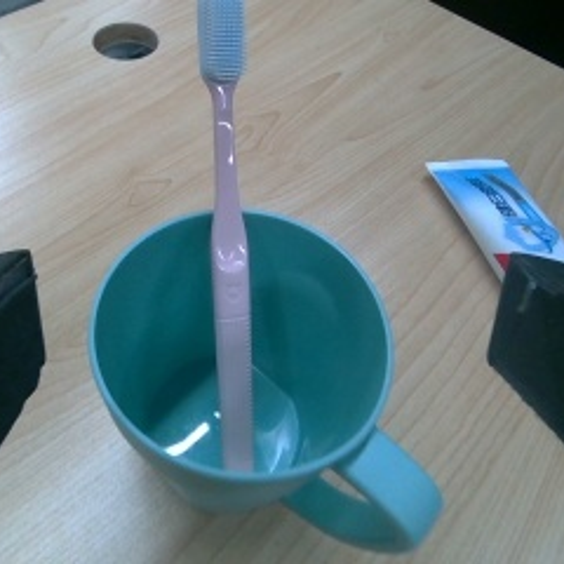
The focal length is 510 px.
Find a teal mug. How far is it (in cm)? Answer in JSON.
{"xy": [323, 346], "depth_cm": 19.3}
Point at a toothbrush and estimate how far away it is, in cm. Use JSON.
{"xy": [236, 344], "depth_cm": 17.2}
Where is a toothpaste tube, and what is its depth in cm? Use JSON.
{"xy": [511, 226], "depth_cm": 27.8}
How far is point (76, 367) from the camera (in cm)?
24.1
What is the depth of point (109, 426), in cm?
22.7
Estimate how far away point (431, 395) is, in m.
0.246
